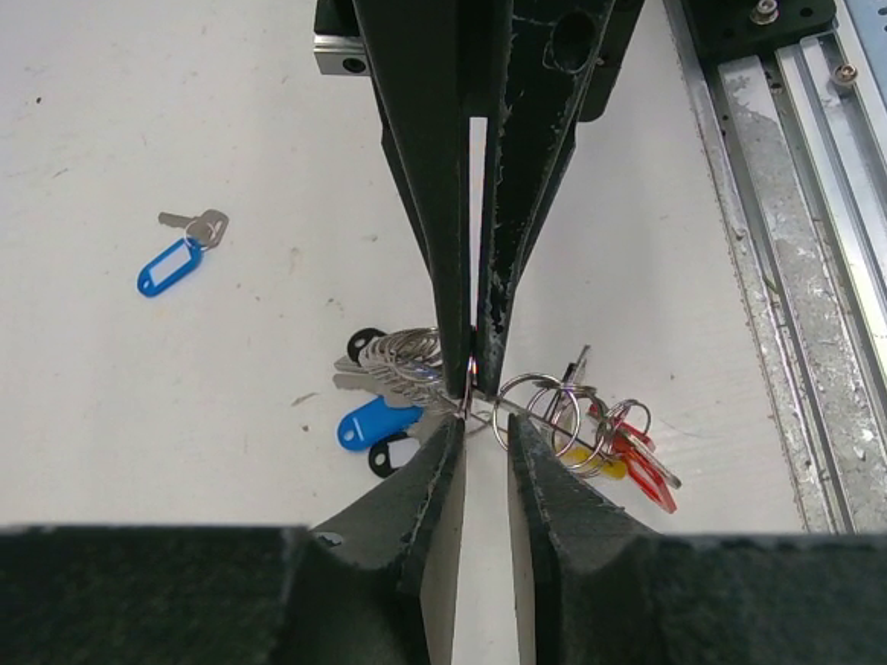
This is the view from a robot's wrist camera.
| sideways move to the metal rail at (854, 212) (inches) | right by 6.9 |
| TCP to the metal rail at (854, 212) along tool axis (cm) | 15.7 |
